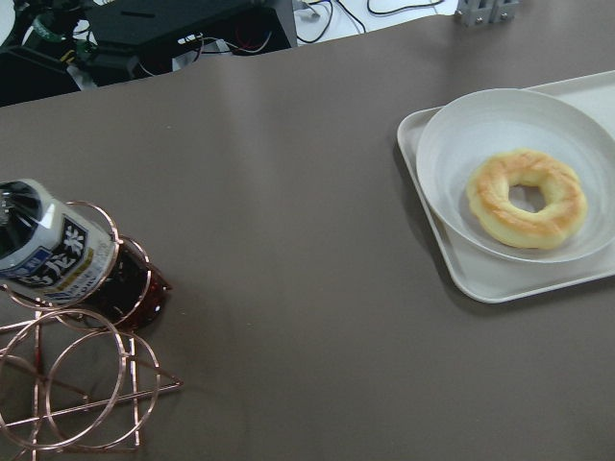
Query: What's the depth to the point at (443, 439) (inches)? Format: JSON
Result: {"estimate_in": 14}
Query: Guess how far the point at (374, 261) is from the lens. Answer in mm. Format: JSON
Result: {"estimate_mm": 424}
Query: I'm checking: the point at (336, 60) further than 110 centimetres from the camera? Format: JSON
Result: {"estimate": false}
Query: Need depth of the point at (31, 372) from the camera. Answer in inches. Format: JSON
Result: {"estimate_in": 16}
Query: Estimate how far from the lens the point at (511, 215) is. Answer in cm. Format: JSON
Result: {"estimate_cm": 40}
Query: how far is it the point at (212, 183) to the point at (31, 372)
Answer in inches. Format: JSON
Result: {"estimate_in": 10}
